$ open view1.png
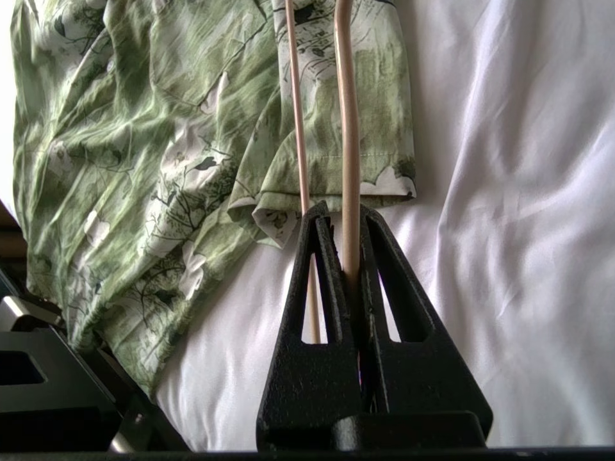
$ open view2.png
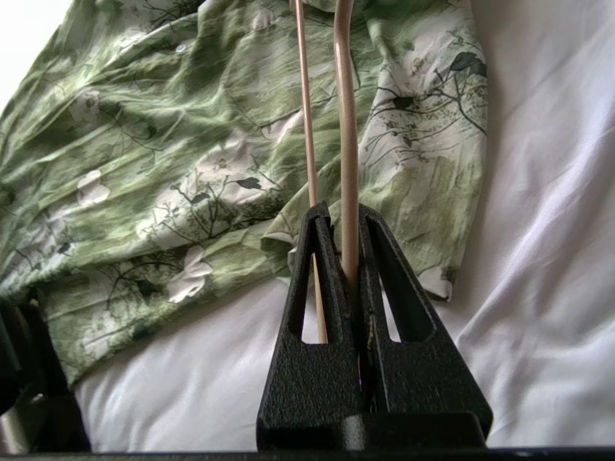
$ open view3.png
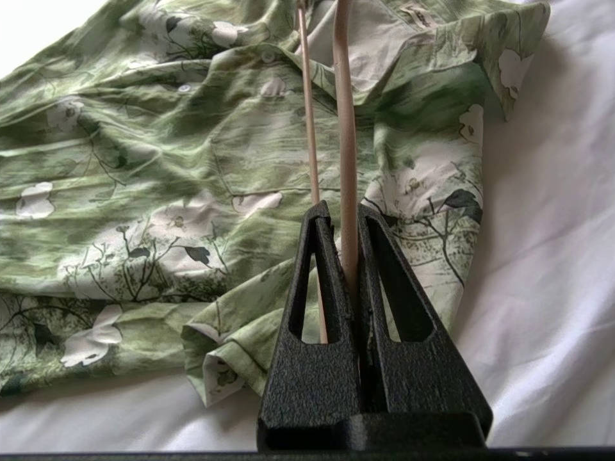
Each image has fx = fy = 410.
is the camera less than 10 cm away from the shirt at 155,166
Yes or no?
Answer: no
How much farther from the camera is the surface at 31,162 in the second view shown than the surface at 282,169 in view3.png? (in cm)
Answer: 12.5 cm
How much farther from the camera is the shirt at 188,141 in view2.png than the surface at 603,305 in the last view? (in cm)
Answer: 16.0 cm
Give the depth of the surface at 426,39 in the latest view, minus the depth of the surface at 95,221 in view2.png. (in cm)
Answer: -11.9 cm
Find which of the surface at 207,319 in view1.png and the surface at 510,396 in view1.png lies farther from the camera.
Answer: the surface at 207,319 in view1.png
